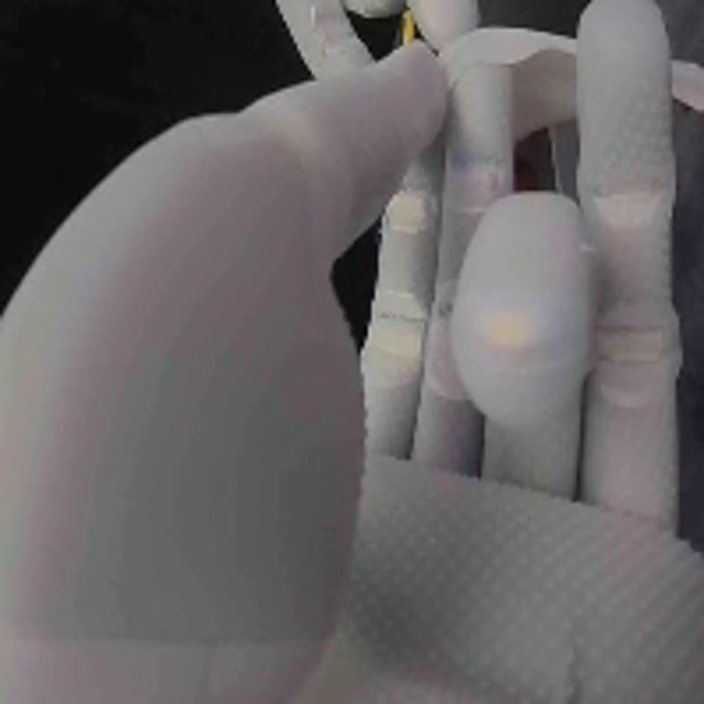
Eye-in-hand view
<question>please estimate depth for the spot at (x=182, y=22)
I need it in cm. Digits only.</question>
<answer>93.0</answer>
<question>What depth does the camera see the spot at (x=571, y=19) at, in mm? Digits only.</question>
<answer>296</answer>
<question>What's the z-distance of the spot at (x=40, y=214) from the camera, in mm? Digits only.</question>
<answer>768</answer>
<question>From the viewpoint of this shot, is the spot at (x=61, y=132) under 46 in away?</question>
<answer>yep</answer>
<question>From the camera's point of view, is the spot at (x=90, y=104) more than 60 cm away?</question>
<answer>yep</answer>
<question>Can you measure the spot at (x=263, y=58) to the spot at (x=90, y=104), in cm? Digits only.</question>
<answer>38.9</answer>
